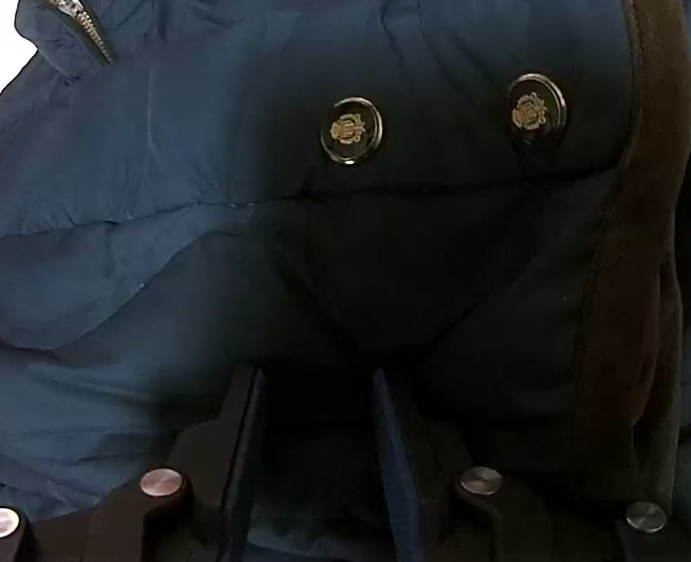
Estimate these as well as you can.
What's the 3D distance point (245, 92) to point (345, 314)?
2.3 inches
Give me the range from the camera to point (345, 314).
4.4 inches
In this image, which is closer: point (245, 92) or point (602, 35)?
Point (602, 35)
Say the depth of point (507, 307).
3.8 inches
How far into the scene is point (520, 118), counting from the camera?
3.7 inches
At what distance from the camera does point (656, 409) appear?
3.2 inches
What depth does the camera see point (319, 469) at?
4.5 inches
